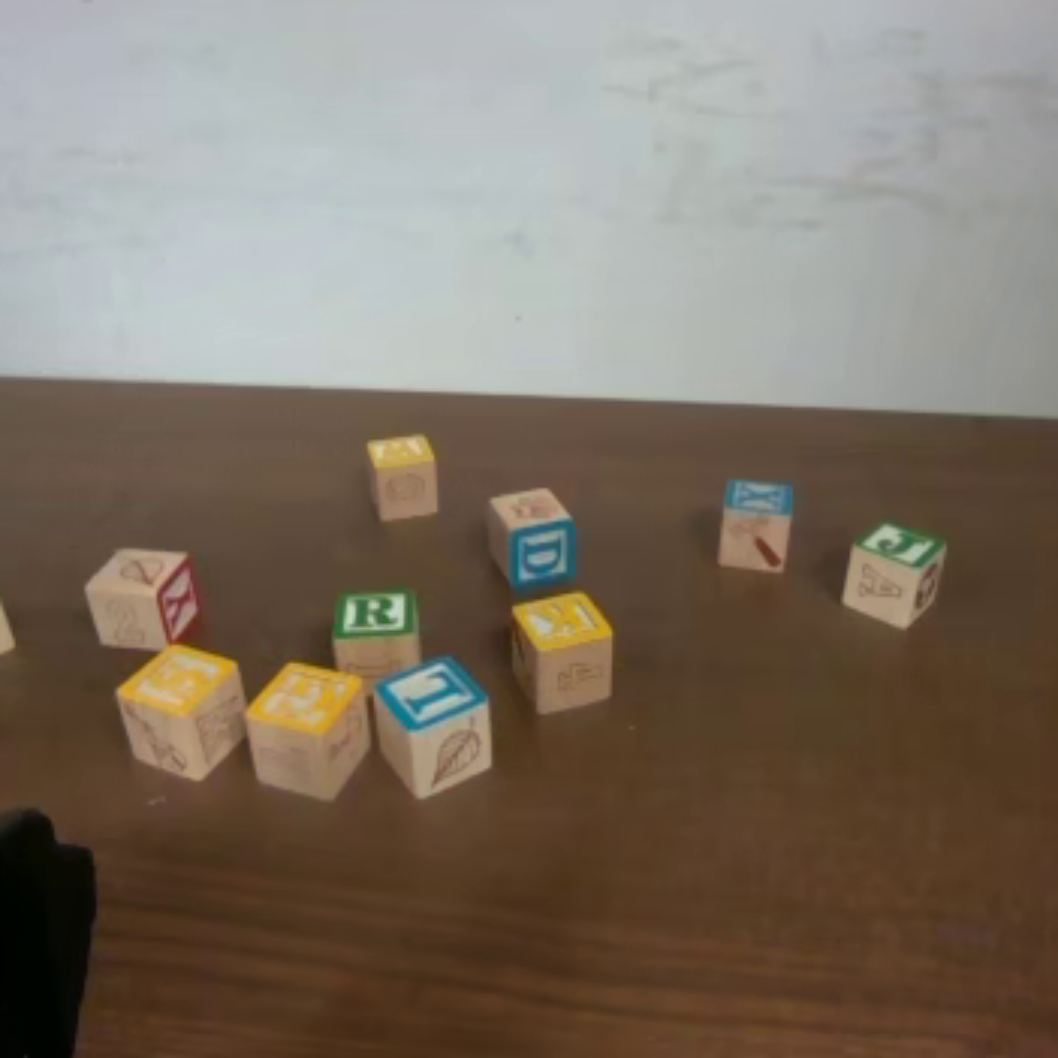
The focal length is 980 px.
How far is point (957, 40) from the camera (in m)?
0.53
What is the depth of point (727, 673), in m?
0.40
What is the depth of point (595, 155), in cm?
57.5
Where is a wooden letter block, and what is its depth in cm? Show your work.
Pixel: (305, 709)
Endpoints: (248, 713), (370, 746)
Size in the image = √((370 - 248)² + (746 - 713)²) = 126 px
Real size ≈ 4.4 cm
Distance from the camera = focal length · real size / size in the image = 980 · 4.4 / 126 = 34.2 cm
